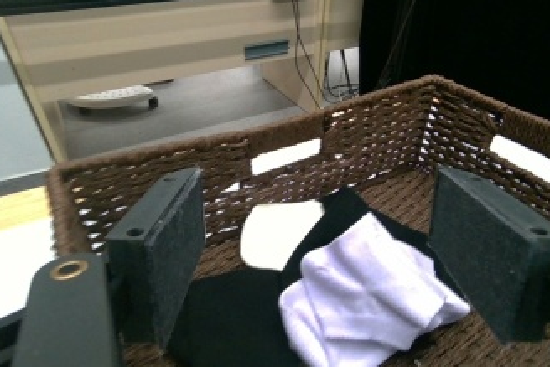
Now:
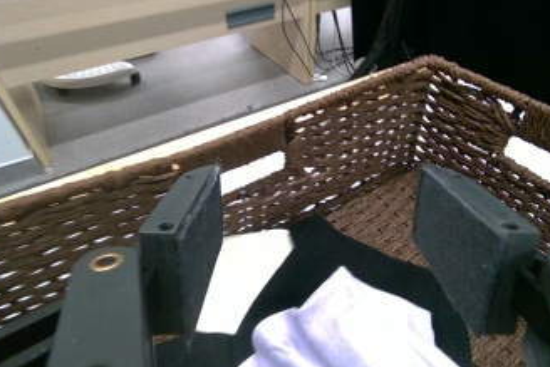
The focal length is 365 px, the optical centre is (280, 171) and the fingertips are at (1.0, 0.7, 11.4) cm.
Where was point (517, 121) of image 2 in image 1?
[499, 123]
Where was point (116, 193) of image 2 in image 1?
[203, 154]
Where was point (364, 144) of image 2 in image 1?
[381, 141]
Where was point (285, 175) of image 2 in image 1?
[320, 158]
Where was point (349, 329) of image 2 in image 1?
[375, 249]
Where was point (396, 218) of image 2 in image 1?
[404, 202]
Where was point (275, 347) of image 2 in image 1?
[320, 267]
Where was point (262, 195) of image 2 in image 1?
[302, 172]
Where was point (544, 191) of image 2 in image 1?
[519, 176]
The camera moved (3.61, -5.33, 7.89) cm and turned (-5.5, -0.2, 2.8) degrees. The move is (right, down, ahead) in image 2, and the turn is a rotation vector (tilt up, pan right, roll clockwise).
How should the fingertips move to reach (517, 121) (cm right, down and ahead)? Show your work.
In image 1: (499, 123)
Lens distortion: small
Corrected for the turn = (499, 123) rotated by (5.5, 0.2, -2.8) degrees = (501, 76)
Shift in y = 76 - 121 = -45 px
Pixels from centre = 76 - 171 = -95 px
Depth = (focal length × move down - pixels from centre × move ahead) / shift = (365 × (-5.33) - (-95) × 7.89) / (-45) = (-1945.45 - (-749.55)) / (-45) = -1195.9 / (-45) = 26.6 cm
Right of the camera ≈ 17.4 cm
Down from the camera ≈ -3.7 cm
From the fingertips = (right, down, depth) - fingertips = (17.4, -3.7, 26.6) - (1.0, 0.7, 11.4) = (16.4, -4.4, 15.2) cm
Between the fingers? no
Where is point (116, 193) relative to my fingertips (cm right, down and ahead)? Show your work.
In image 1: (203, 154)
Lens distortion: small
Corrected for the turn = (203, 154) rotated by (5.5, 0.2, -2.8) degrees = (202, 122)
Shift in x = 202 - 116 = 86 px
Pixels from centre = 202 - 280 = -78 px
Depth = (focal length × move right - pixels from centre × move ahead) / shift = (365 × 3.61 - (-78) × 7.89) / 86 = (1317.65 - (-615.42)) / 86 = 1933.07 / 86 = 22.5 cm
Right of the camera = (x - centre x) × depth / focal length = (116 - 280) × 22.5 / 365 = -10.1 cm
Down from the camera = (y - centre y) × depth / focal length = (193 - 171) × 22.5 / 365 = 1.4 cm
From the fingertips = (right, down, depth) - fingertips = (-10.1, 1.4, 22.5) - (1.0, 0.7, 11.4) = (-11.1, 0.7, 11.1) cm
Between the fingers? no
